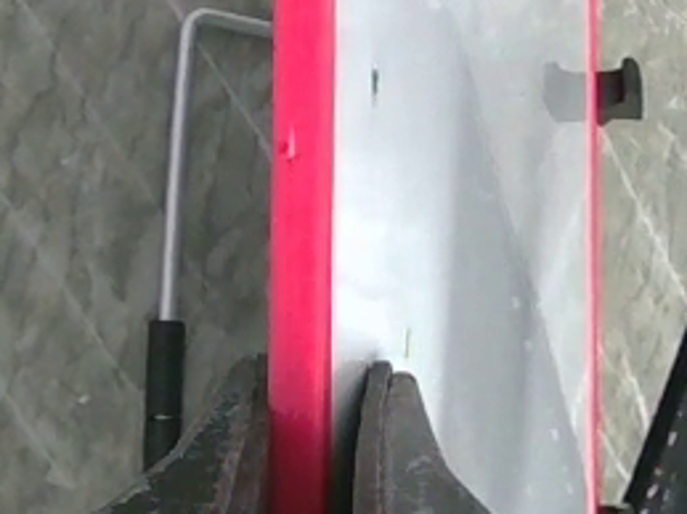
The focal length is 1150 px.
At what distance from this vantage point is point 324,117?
5.07 inches

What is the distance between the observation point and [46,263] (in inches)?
11.99

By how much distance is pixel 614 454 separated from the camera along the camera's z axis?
423 mm

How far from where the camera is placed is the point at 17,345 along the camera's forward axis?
299mm

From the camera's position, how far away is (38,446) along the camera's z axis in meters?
0.30

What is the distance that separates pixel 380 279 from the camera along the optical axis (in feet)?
0.49

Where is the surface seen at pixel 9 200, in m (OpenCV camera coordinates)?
(-0.087, -0.015, 0.300)

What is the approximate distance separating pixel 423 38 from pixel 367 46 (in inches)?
1.14

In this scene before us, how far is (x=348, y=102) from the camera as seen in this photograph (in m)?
0.14

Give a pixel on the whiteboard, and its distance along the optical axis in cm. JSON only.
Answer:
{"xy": [462, 14], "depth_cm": 19.5}

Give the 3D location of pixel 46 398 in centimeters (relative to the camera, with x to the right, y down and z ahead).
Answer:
(-7.8, 3.7, 30.3)

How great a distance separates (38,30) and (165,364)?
97mm

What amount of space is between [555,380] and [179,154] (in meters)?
0.13

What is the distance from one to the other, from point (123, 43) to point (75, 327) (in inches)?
3.14

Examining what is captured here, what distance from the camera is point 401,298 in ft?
0.52
